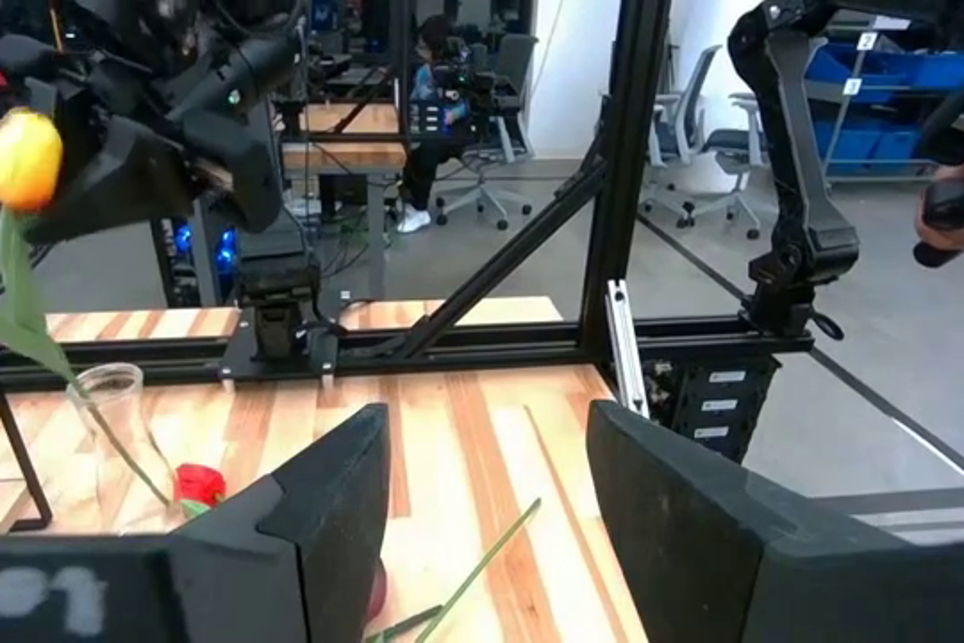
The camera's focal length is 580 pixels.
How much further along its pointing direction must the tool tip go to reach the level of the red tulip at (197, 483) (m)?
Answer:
0.292 m
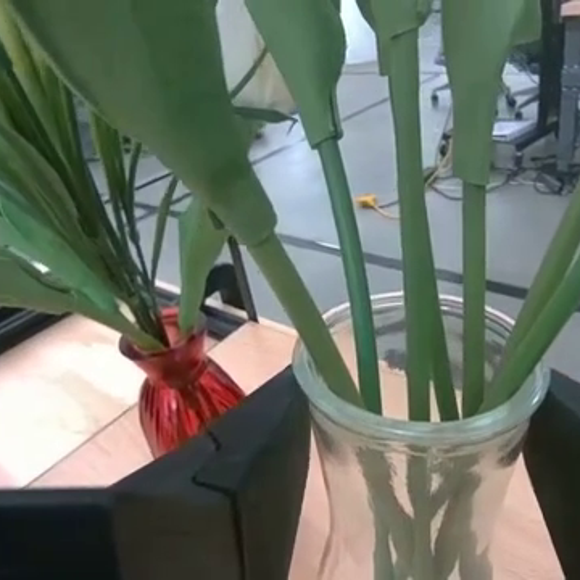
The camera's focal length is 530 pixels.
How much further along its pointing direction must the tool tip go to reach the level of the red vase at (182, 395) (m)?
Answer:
0.103 m
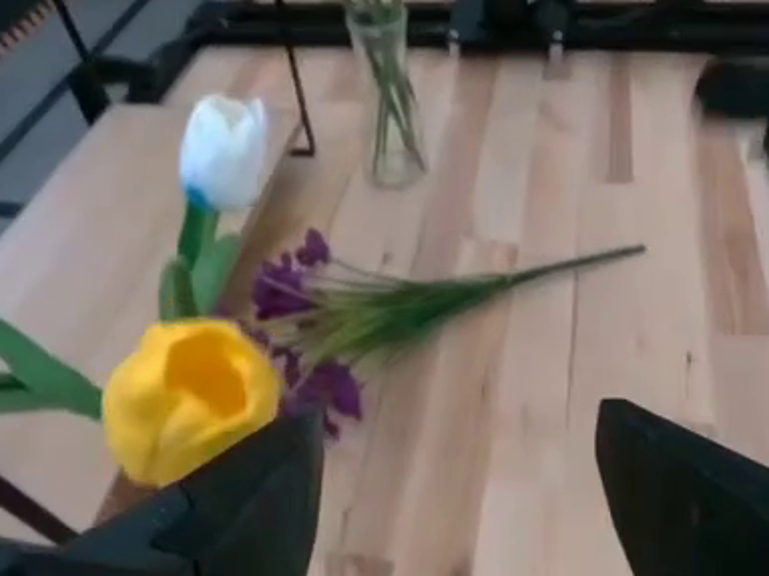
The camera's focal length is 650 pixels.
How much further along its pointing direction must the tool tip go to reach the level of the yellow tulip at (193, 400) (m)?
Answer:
0.010 m
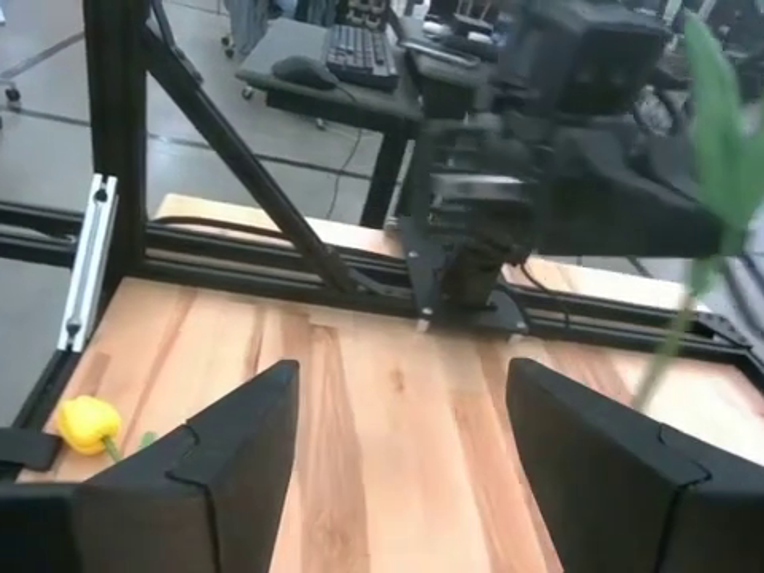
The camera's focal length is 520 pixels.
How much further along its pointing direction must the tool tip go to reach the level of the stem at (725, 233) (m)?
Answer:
0.084 m
